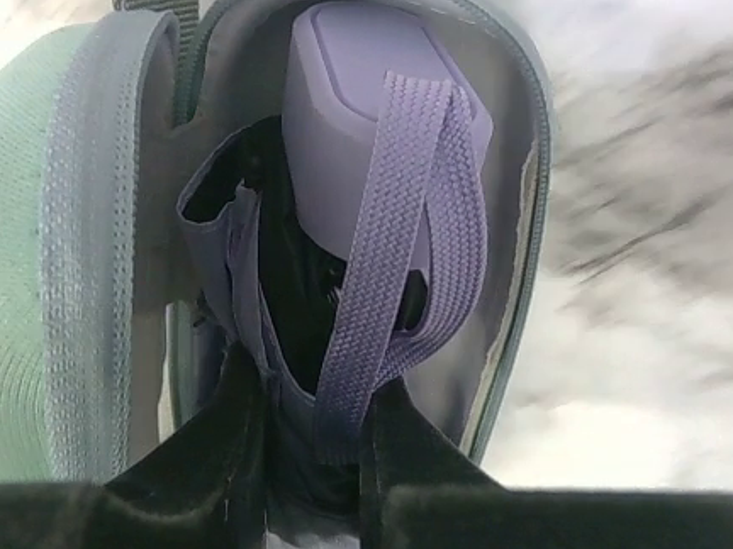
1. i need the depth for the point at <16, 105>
10.7 cm
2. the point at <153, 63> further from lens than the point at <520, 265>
no
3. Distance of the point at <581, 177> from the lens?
15.1 cm
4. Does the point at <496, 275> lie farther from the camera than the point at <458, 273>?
yes
